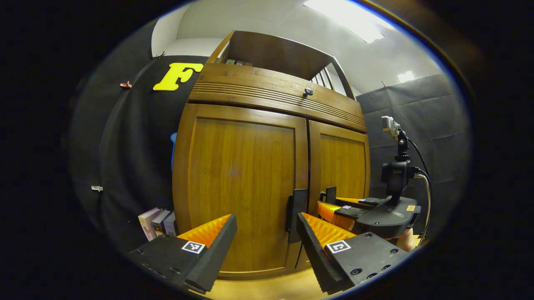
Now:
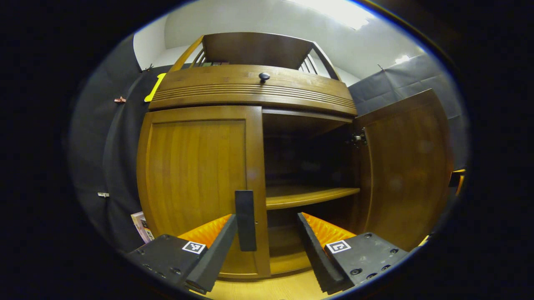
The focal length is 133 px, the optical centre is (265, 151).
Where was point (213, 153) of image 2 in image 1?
[268, 156]
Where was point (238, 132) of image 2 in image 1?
[289, 139]
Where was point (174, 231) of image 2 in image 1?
hidden
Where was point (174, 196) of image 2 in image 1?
[222, 198]
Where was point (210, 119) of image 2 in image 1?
[266, 124]
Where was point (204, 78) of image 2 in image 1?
[253, 80]
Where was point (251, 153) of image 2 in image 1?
[299, 159]
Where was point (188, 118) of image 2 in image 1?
[243, 118]
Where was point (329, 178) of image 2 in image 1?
hidden
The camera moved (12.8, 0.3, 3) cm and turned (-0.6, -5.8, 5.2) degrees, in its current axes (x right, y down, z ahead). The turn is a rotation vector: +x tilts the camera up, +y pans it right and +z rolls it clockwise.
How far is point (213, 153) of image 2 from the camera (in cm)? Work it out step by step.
In image 1: (268, 156)
Lens distortion: small
With the camera's turn undone = (268, 156) rotated by (0.6, 5.8, -5.2) degrees = (282, 154)
Parallax in x = 282 - 213 = 69 px
Pixels from centre = 282 - 265 = 17 px
Depth = (focal length * move right - pixels from centre * move ahead) / parallax = (133 * 12.8 - 17 * 3) / 69 = (1702.4 - 51) / 69 = 1651.4 / 69 = 23.9 cm
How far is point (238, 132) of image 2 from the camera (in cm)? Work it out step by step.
In image 1: (289, 139)
Lens distortion: small
With the camera's turn undone = (289, 139) rotated by (0.6, 5.8, -5.2) degrees = (302, 134)
Parallax in x = 302 - 238 = 64 px
Pixels from centre = 302 - 265 = 37 px
Depth = (focal length * move right - pixels from centre * move ahead) / parallax = (133 * 12.8 - 37 * 3) / 64 = (1702.4 - 111) / 64 = 1591.4 / 64 = 24.9 cm
